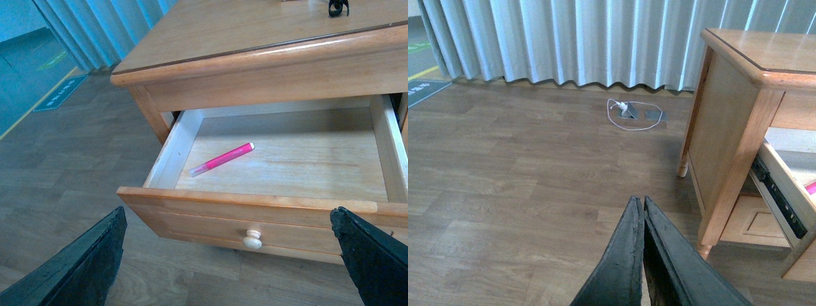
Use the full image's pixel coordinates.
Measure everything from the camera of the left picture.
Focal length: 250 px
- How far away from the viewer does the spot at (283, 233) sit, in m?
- 0.314 m
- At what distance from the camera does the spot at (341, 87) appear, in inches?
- 13.5 in
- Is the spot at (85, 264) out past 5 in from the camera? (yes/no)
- no
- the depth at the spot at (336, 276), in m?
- 0.557 m
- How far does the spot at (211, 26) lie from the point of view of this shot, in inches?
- 17.3 in
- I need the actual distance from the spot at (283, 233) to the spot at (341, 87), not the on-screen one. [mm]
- 211 mm
